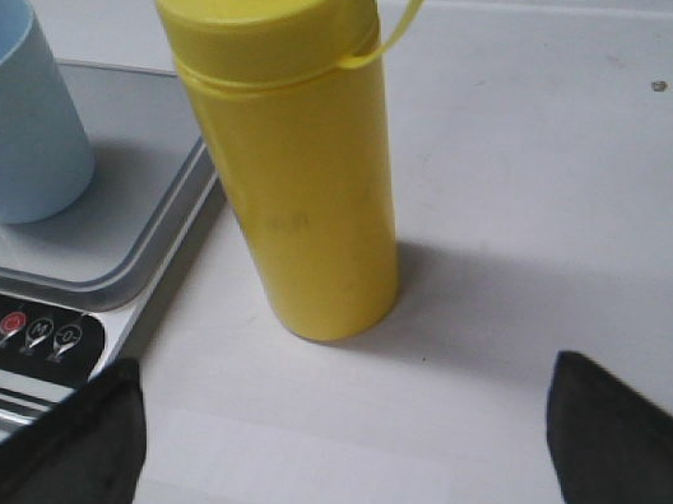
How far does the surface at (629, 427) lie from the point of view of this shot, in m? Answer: approximately 0.089 m
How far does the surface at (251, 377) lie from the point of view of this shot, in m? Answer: approximately 0.273 m
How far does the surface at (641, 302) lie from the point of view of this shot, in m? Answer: approximately 0.273 m
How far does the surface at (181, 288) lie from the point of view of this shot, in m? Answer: approximately 0.306 m
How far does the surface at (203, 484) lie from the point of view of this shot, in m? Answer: approximately 0.249 m
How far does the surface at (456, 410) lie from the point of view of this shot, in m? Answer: approximately 0.254 m
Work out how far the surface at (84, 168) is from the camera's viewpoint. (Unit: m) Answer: approximately 0.295 m
